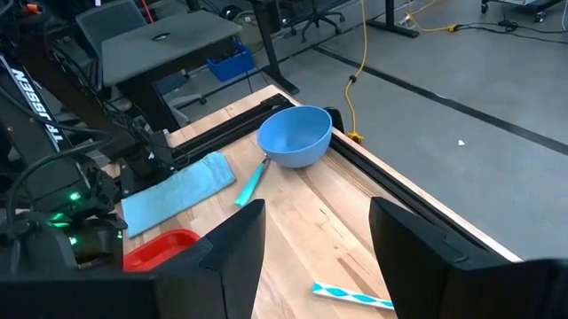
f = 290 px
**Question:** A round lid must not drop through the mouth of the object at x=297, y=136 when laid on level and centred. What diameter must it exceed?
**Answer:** approx. 14 centimetres

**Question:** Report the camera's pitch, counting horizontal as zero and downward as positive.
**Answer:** approx. 41°

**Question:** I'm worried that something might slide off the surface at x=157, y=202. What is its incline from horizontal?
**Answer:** approx. 6°

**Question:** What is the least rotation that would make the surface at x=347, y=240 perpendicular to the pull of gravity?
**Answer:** approx. 0°

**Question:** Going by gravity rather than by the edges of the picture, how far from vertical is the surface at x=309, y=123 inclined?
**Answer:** approx. 37°

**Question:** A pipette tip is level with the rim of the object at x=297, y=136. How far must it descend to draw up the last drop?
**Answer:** approx. 6 centimetres

